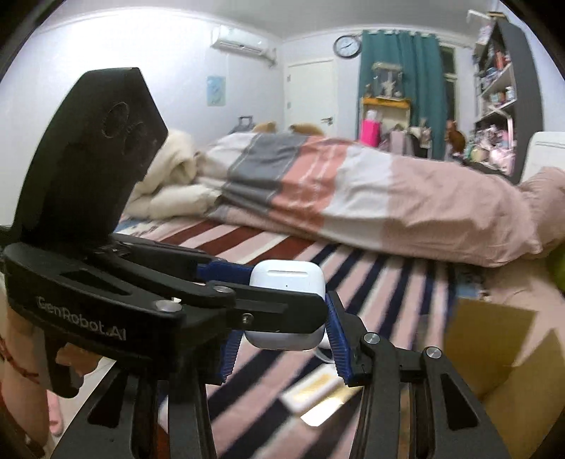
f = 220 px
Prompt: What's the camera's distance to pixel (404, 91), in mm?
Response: about 1908 mm

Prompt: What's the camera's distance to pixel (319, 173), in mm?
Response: about 613 mm

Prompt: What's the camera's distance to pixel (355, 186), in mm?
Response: about 545 mm

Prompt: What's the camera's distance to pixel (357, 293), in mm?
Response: about 414 mm

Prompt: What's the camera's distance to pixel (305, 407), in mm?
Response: about 215 mm

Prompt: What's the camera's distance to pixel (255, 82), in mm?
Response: about 2527 mm

